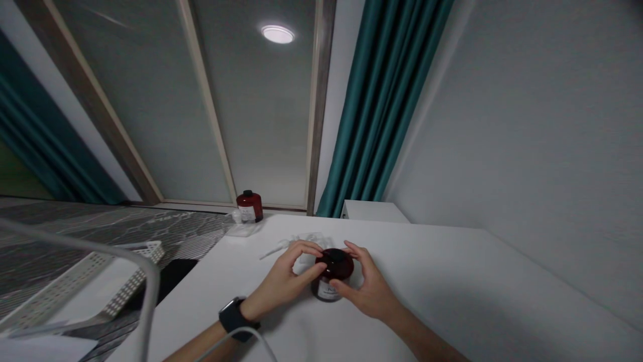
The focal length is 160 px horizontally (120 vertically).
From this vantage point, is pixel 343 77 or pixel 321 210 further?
pixel 321 210

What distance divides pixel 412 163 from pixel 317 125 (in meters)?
0.776

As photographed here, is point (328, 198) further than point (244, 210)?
Yes

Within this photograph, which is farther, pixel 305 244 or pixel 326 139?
pixel 326 139

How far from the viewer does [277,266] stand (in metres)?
0.264

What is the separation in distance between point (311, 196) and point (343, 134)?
0.824 meters

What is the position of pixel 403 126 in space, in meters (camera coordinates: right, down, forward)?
(0.516, -0.475, 0.994)

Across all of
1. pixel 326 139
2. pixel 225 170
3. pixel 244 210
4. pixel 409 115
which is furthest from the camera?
pixel 225 170

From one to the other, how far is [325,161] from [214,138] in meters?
0.976

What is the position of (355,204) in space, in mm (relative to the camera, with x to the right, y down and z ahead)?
(267, 226, 1245)

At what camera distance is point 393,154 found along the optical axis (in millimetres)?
1116

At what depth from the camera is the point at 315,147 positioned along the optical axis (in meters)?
1.232

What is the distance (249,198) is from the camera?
0.512m

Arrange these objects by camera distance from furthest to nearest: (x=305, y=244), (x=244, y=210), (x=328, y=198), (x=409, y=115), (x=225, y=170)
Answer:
(x=225, y=170) > (x=328, y=198) > (x=409, y=115) > (x=244, y=210) > (x=305, y=244)

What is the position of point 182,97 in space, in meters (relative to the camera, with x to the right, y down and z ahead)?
(-1.043, -0.852, 1.186)

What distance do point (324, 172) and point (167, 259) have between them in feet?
3.468

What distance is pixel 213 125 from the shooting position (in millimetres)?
1273

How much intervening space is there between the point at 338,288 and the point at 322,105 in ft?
3.997

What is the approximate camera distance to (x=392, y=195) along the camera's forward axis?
133.9cm

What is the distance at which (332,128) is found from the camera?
3.589 feet

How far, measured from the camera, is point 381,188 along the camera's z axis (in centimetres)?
128.9

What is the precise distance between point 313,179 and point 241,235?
0.979m

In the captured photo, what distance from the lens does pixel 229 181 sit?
166.1cm
